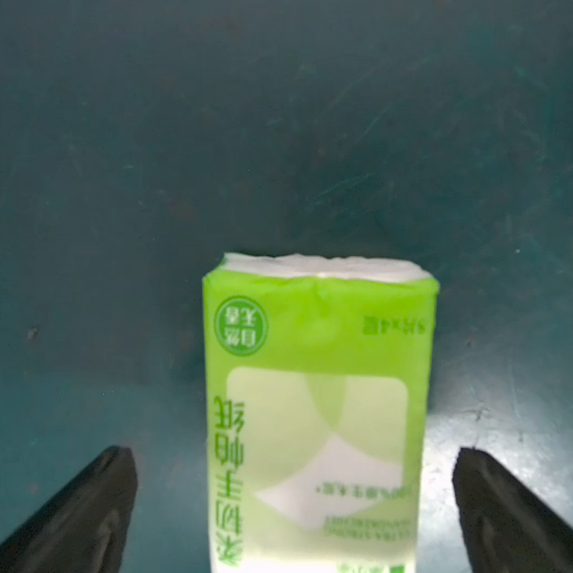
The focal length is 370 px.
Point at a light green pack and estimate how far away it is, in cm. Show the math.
Pixel: (317, 326)
Edges: (208, 419), (423, 433)
Size in pixels = √((423 - 208)² + (433 - 419)²) = 215 px
Real size ≈ 4.7 cm
Distance from the camera = focal length · real size / size in pixels = 370 · 4.7 / 215 = 8.1 cm
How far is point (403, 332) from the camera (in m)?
0.075
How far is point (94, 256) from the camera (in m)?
0.109
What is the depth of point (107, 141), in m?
0.104
